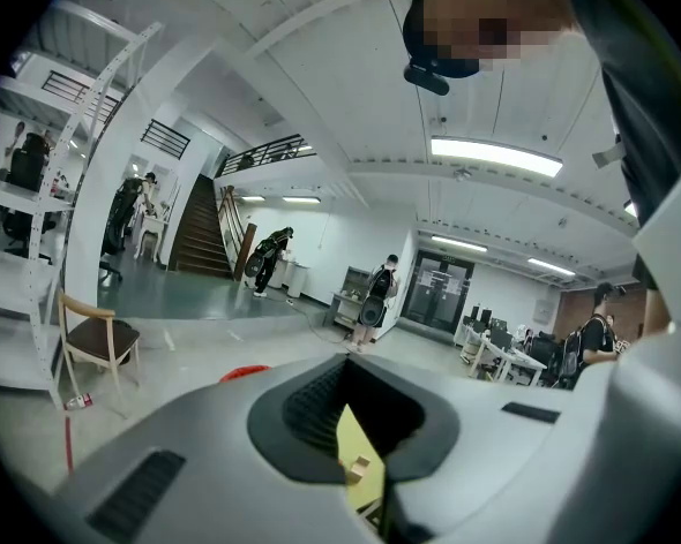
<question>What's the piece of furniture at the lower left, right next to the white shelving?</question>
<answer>It's a wooden chair with a dark brown seat.</answer>
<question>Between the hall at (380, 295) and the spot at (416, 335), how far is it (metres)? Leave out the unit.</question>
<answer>2.76</answer>
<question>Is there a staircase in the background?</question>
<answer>Yes, there's a staircase toward the back, left of centre.</answer>
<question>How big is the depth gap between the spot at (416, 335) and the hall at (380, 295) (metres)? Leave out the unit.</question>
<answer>1.84</answer>
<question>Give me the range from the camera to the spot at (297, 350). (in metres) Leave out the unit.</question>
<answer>2.11</answer>
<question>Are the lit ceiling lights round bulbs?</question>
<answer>No, they're long rectangular lights.</answer>
